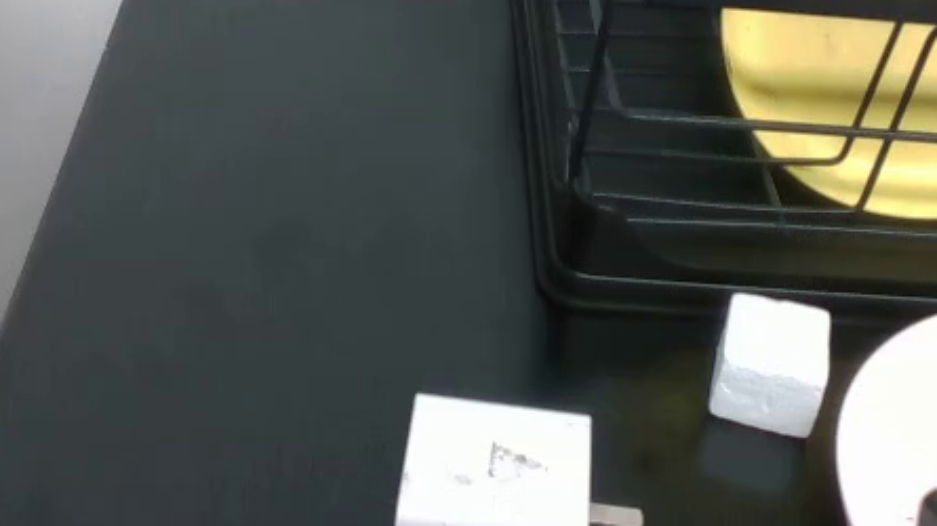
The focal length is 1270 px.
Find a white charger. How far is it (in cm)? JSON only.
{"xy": [495, 506], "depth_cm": 34.9}
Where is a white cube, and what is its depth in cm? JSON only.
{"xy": [771, 369], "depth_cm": 41.3}
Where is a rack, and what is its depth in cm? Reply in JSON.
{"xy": [664, 211], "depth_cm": 48.8}
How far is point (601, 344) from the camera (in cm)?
44.8
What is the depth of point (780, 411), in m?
0.418
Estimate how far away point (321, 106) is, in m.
0.544
